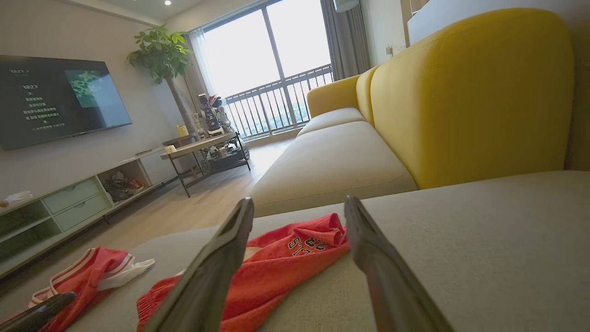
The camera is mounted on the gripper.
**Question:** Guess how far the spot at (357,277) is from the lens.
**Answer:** 0.9 ft

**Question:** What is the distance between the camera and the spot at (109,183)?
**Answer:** 7.7 ft

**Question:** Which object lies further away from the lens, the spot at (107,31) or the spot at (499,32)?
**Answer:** The spot at (107,31)

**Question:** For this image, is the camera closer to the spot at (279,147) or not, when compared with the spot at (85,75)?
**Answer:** No

